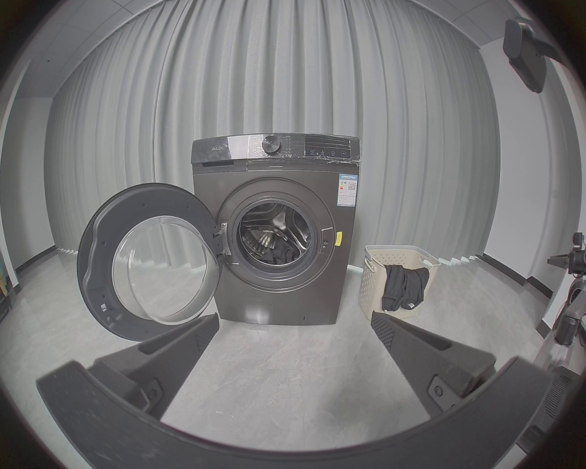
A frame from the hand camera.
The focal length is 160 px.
Q1. How far off is the spot at pixel [240, 280] from whoever took this picture? Roughly is fine. Say it as you would aloud.
A1. Sixty-five centimetres.

Q2. In this picture, how far from the camera is the spot at pixel [408, 153]? Roughly is fine. Say it as you would aloud.
A2. Ninety-six centimetres.

Q3. Identify the one closer to the camera: the spot at pixel [380, 363] or the spot at pixel [180, 282].
A3. The spot at pixel [380, 363].

